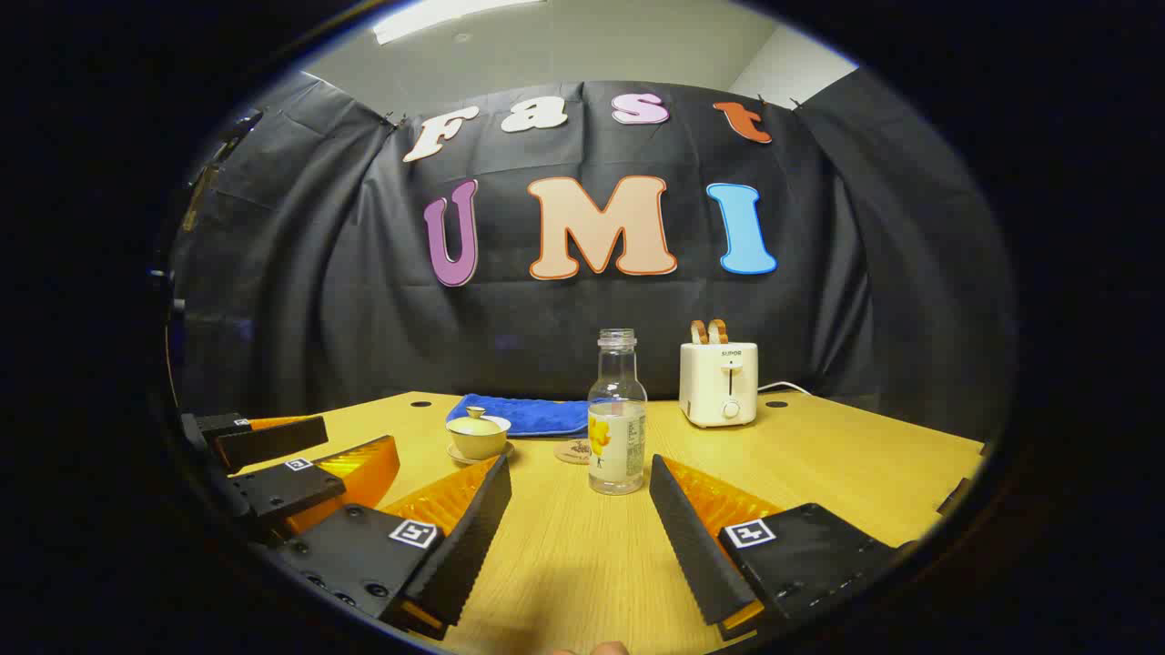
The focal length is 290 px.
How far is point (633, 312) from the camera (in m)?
0.693
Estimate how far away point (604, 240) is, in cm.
67.0
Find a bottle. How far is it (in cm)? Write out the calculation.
Position in the image: (618, 418)
Endpoints: (588, 412), (645, 412)
Span in the image = 645 - 588 = 57 px
Real span ≈ 5.8 cm
Distance from the camera = focal length · real span / span in the image = 290 · 5.8 / 57 = 29.5 cm
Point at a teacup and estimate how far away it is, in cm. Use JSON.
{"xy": [478, 439], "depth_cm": 32.5}
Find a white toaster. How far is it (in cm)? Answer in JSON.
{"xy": [719, 383], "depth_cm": 45.6}
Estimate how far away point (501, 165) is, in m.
0.696
